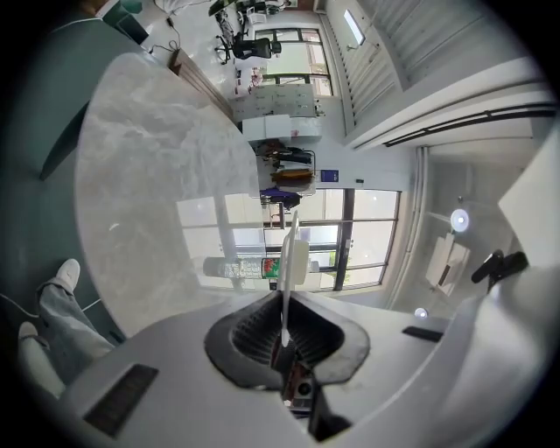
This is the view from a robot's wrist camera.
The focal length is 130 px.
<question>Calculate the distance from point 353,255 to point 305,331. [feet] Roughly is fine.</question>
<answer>15 ft.</answer>
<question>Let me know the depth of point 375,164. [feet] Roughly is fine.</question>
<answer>9 ft.</answer>
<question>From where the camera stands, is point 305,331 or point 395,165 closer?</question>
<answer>Point 305,331.</answer>
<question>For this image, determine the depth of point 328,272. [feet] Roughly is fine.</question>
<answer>13 ft.</answer>
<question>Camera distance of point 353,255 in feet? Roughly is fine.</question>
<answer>12 ft.</answer>
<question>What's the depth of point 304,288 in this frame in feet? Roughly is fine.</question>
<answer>13 ft.</answer>
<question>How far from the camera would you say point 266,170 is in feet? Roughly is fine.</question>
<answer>10 ft.</answer>
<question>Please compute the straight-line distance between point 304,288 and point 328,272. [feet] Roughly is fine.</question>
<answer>3 ft.</answer>
